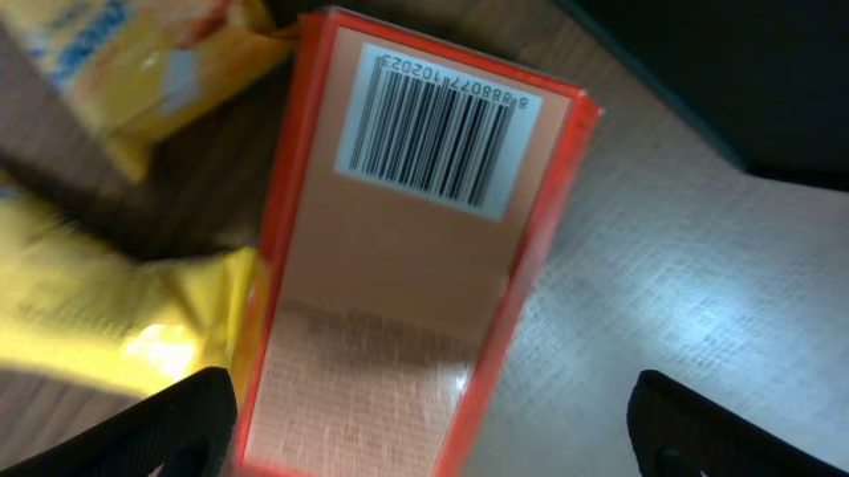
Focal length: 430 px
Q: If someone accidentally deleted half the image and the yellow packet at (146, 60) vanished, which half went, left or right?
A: left
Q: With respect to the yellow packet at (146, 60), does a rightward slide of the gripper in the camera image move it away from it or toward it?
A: away from it
